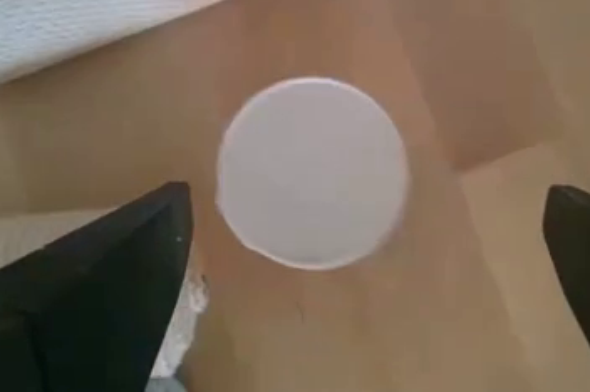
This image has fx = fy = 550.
From the hand's current position, the small supply at [314, 173] is to the left.
